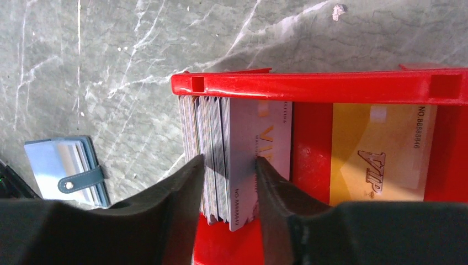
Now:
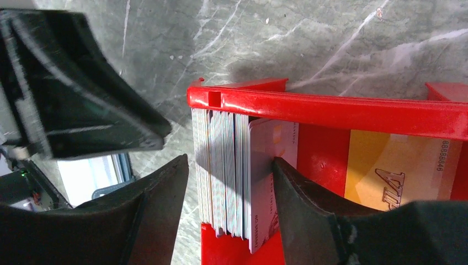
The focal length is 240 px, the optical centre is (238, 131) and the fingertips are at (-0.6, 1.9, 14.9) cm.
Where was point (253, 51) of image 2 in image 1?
[181, 36]
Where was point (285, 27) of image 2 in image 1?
[201, 12]
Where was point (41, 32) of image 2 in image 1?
out of view
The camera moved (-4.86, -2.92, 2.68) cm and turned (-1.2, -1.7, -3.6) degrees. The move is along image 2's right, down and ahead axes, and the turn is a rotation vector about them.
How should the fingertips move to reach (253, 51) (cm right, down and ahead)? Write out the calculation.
Match in image 1: (181, 36)
Lens distortion: small
With the camera's turn undone = (181, 36) rotated by (1.2, 1.7, 3.6) degrees = (194, 28)
Disparity in x = 194 − 253 = -59 px
Pixels from centre = 194 − 238 = -44 px
Depth = (focal length × move right − pixels from centre × move ahead) / disparity = (240 × (-4.86) − (-44) × 2.68) / (-59) = (-1166.4 − (-117.92)) / (-59) = -1048.48 / (-59) = 17.8 cm
Right of the camera = (x − centre x) × depth / focal length = (253 − 238) × 17.8 / 240 = 1.1 cm
Down from the camera = (y − centre y) × depth / focal length = (51 − 131) × 17.8 / 240 = -5.9 cm
From the fingertips = (right, down, depth) − fingertips = (1.1, -5.9, 17.8) − (-0.6, 1.9, 14.9) = (1.7, -7.8, 2.9) cm
Between the fingers? no
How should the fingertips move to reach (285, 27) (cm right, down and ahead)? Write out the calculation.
Match in image 1: (201, 12)
Lens distortion: small
With the camera's turn undone = (201, 12) rotated by (1.2, 1.7, 3.6) degrees = (216, 4)
Disparity in x = 216 − 285 = -69 px
Pixels from centre = 216 − 238 = -22 px
Depth = (focal length × move right − pixels from centre × move ahead) / disparity = (240 × (-4.86) − (-22) × 2.68) / (-69) = (-1166.4 − (-58.96)) / (-69) = -1107.44 / (-69) = 16.0 cm
Right of the camera = (x − centre x) × depth / focal length = (285 − 238) × 16.0 / 240 = 3.1 cm
Down from the camera = (y − centre y) × depth / focal length = (27 − 131) × 16.0 / 240 = -6.9 cm
From the fingertips = (right, down, depth) − fingertips = (3.1, -6.9, 16.0) − (-0.6, 1.9, 14.9) = (3.7, -8.8, 1.1) cm
Between the fingers? no
